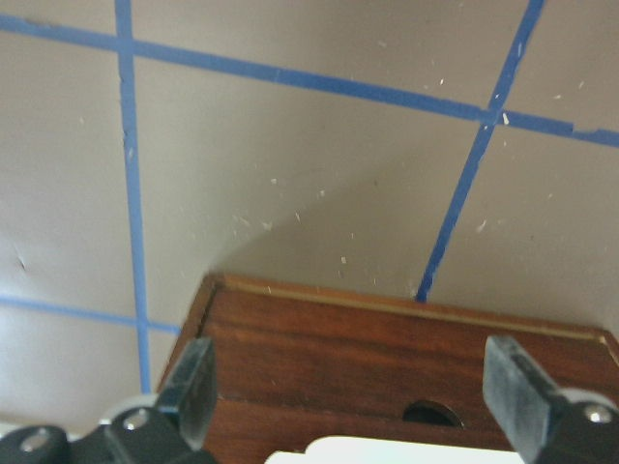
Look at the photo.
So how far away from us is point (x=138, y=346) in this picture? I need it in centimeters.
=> 43.5 centimeters or so.
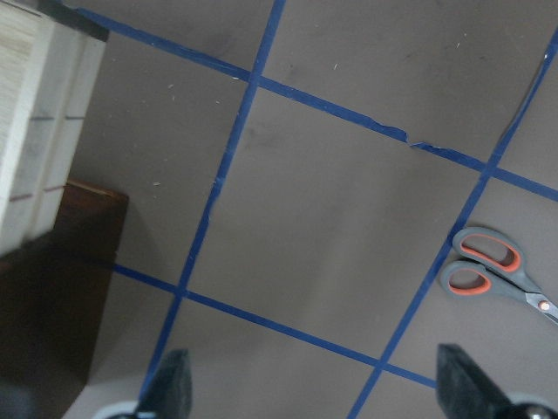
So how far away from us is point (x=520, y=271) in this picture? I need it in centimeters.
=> 40.2 centimeters or so.
